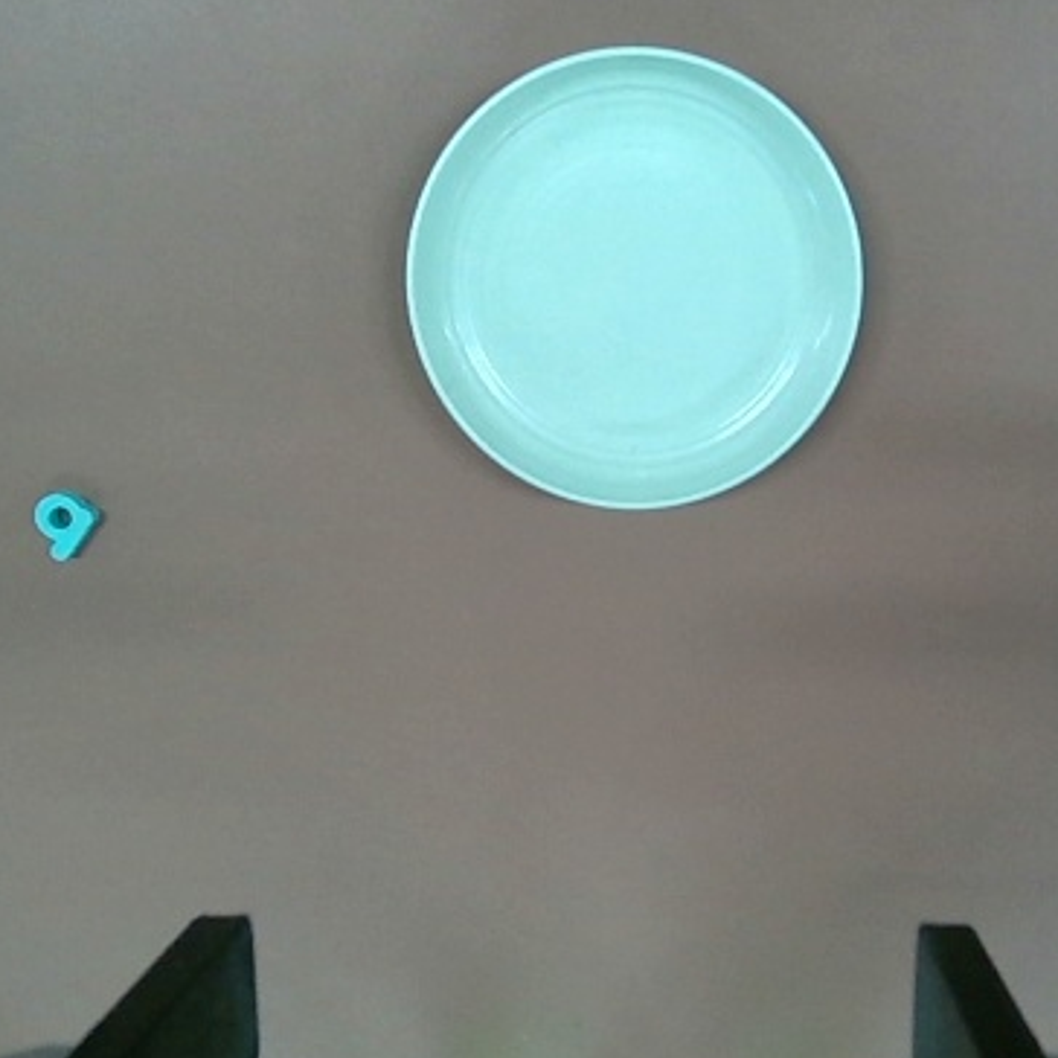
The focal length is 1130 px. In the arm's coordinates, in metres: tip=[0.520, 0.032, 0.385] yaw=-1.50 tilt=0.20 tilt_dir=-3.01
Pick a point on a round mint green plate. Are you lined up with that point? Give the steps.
Round mint green plate: at (635, 271)
Spot straight below the gripper: (627, 416)
Offset right in the picture ≈ 0.006 m
Offset up in the picture ≈ 0.067 m
Picture right, in the arm's axes = (cos(yaw), sin(yaw)) = (cos(-1.50), sin(-1.50)) = (0.071, -0.997)
Picture up, in the arm's axes = (-sin(yaw), cos(yaw)) = (0.997, 0.071)
Move = offset right · picture right + offset up · picture up = 0.006 · (0.071, -0.997) + 0.067 · (0.997, 0.071) = (0.067, -0.001) m
Target = tip + move = (0.520, 0.032) + (0.067, -0.001) = (0.587, 0.031) m
Length of the move = √(0.067² + (-0.001)²) = 0.067 m
Lined up (within 0.02 m)? 0.067 ≥ 0.02, so no
